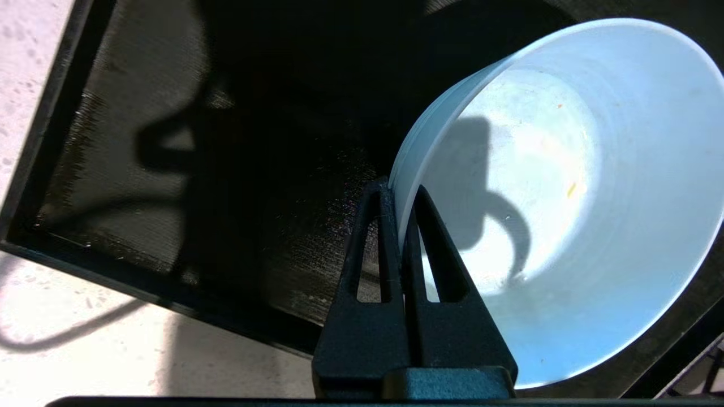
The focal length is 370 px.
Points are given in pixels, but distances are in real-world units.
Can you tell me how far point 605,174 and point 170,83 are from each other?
0.192 meters

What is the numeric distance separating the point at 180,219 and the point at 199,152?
32 mm

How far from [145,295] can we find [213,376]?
76mm

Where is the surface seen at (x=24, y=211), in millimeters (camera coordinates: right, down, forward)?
(-132, 0, 146)

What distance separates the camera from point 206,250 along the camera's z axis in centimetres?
17.3

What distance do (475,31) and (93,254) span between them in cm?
19.1

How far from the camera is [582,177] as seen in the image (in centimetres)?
17.3

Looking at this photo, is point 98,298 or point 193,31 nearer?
point 193,31

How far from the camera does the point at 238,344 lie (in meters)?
0.204

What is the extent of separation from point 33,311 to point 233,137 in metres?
0.133

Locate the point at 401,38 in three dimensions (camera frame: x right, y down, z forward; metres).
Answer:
(0.018, -0.072, 0.154)

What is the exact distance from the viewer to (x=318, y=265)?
18.5cm

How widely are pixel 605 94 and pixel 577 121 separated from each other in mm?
18

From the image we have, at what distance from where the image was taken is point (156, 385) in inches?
8.17

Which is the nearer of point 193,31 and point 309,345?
point 193,31

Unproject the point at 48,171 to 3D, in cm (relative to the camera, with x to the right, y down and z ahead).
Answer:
(-12.4, -1.6, 14.8)

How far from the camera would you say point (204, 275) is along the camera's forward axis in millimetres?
175

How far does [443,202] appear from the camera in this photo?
17.0 cm

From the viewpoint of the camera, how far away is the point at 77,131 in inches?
5.82

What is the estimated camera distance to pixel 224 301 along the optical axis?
17.9 centimetres

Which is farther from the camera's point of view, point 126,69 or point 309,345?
point 309,345
